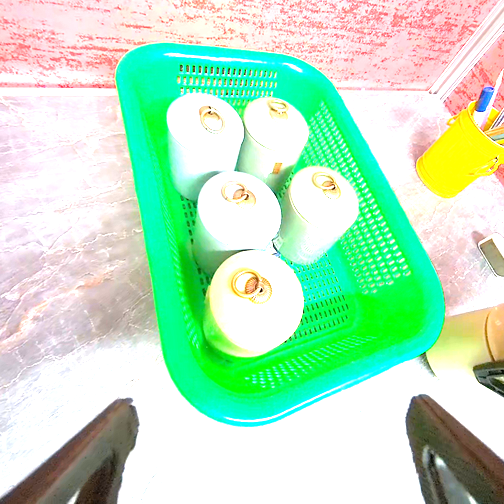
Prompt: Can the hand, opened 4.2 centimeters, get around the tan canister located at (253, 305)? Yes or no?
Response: No

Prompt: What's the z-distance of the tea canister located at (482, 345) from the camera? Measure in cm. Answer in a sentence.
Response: The camera is 27.6 centimeters from the tea canister located at (482, 345).

